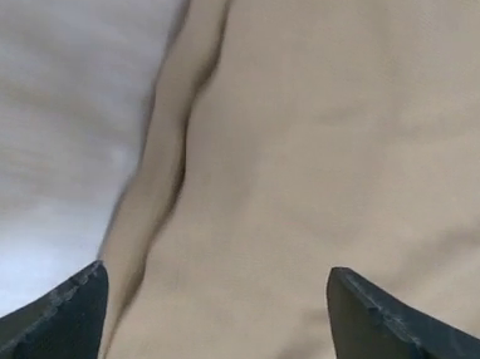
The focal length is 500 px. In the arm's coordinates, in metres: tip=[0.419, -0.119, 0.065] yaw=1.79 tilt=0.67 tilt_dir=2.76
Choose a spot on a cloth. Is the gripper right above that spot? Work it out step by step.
Cloth: at (395, 92)
Where the gripper would land: (169, 222)
Gap right in the picture ≈ 0.104 m
Gap up in the picture ≈ 0.047 m
Picture right, in the arm's axes = (cos(yaw), sin(yaw)) = (cos(1.79), sin(1.79)) = (-0.217, 0.976)
Picture up, in the arm's axes = (-sin(yaw), cos(yaw)) = (-0.976, -0.217)
Move = gap right × picture right + gap up × picture up = 0.104 × (-0.217, 0.976) + 0.047 × (-0.976, -0.217) = (-0.068, 0.091) m
Goal = tip + move = (0.419, -0.119) + (-0.068, 0.091) = (0.351, -0.028) m
Distance to move = √((-0.068)² + 0.091²) = 0.114 m
Lined up (within 0.02 m)? 0.114 ≥ 0.02, so no
